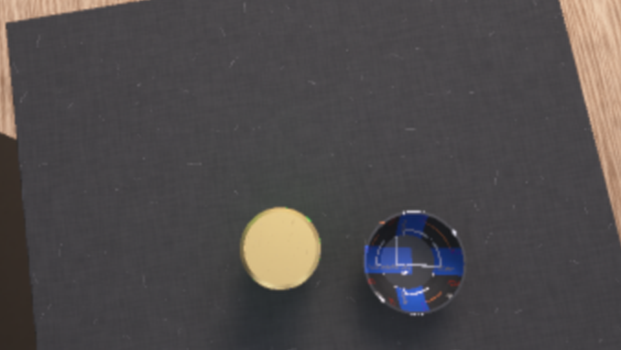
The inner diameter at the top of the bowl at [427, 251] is 10 centimeters.
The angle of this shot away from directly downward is 8°.
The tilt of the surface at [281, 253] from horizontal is 0°.
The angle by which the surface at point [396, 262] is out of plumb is 90°.
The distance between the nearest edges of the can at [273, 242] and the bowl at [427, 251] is 5 centimeters.
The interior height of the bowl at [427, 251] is 4 centimeters.
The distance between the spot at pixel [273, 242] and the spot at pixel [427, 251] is 19 centimeters.
